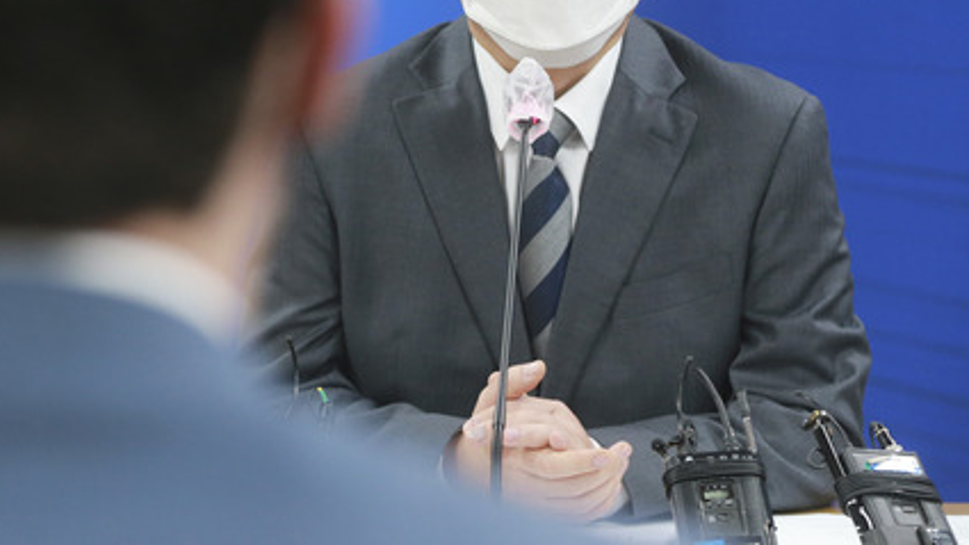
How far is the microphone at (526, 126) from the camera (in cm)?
226.0
